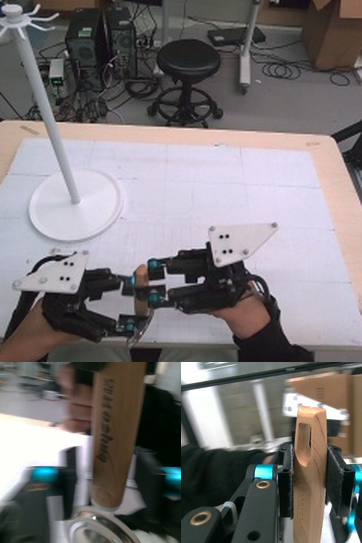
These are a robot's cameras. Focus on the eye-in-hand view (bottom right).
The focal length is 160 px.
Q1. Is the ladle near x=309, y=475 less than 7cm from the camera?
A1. no

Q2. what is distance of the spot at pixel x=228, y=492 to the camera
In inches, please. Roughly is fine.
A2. 15in

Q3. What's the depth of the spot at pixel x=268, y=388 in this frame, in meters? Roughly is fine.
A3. 2.20m

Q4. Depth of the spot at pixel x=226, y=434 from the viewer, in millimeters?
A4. 2613mm

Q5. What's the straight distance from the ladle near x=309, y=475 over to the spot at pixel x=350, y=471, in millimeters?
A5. 26mm

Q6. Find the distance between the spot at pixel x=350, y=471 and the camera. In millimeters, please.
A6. 73mm

